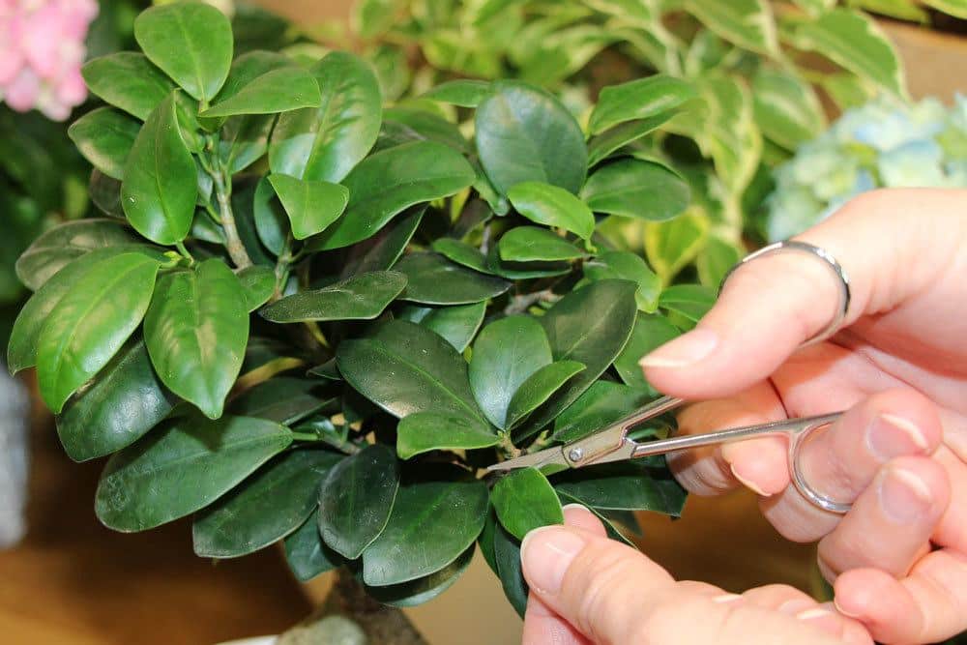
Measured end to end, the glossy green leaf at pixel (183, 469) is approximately 0.050 meters.
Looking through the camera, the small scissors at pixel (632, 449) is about 0.354 meters away.
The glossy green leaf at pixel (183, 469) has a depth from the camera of 0.344 meters.
